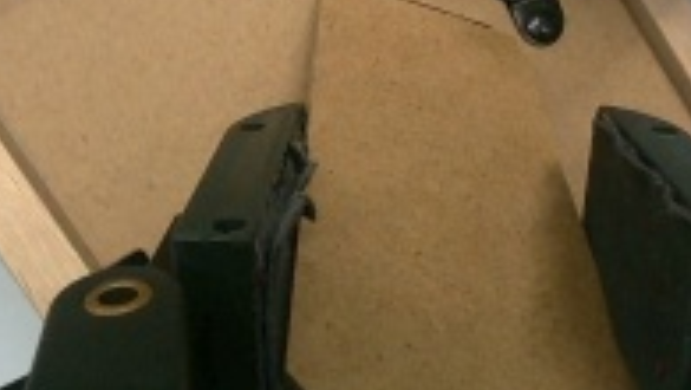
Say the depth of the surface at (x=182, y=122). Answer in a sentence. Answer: The camera's distance to the surface at (x=182, y=122) comes out to 106 millimetres.
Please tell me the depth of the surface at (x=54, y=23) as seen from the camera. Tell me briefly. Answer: The surface at (x=54, y=23) sits 103 millimetres from the camera.
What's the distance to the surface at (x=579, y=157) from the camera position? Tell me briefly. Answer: The depth of the surface at (x=579, y=157) is 122 millimetres.
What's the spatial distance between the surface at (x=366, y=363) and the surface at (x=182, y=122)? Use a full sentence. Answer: The vector from the surface at (x=366, y=363) to the surface at (x=182, y=122) has a length of 43 millimetres.
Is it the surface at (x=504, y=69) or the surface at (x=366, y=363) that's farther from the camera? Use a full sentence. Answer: Checking the surface at (x=504, y=69) against the surface at (x=366, y=363), the farther from the camera turns out to be the surface at (x=504, y=69).
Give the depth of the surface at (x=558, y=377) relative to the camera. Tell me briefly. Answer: The surface at (x=558, y=377) sits 87 millimetres from the camera.
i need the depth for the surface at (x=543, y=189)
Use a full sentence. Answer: From the lens, the surface at (x=543, y=189) is about 96 millimetres away.
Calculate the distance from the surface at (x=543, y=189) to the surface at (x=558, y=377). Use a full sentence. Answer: The actual distance between the surface at (x=543, y=189) and the surface at (x=558, y=377) is close to 23 millimetres.
